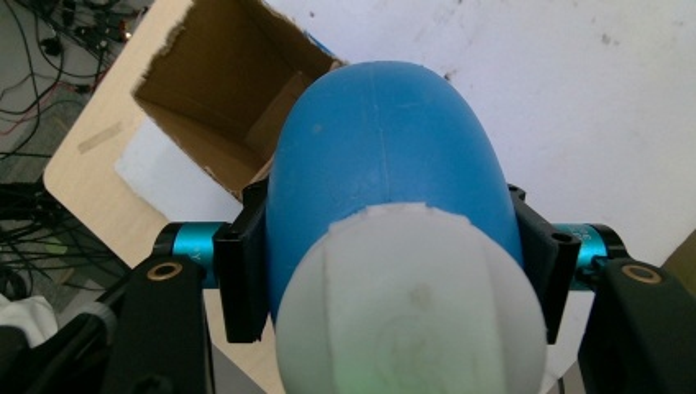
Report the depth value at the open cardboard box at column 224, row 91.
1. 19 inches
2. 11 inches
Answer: 2
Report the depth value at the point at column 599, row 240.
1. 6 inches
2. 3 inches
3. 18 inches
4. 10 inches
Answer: 2
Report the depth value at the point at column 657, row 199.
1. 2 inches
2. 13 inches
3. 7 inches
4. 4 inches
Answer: 2
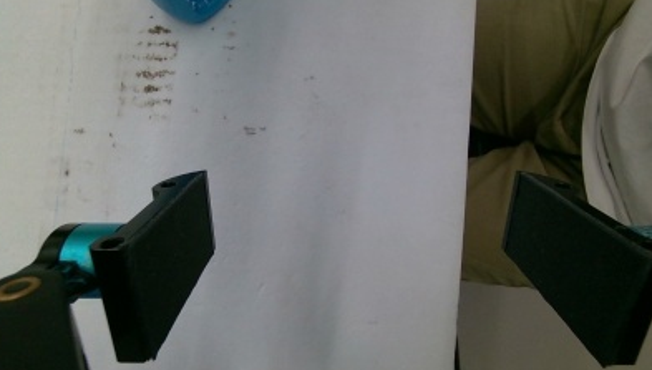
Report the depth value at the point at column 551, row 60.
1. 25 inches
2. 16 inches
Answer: 2
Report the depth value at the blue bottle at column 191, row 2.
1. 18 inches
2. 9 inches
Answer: 2
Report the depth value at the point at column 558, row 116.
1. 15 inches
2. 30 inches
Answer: 1
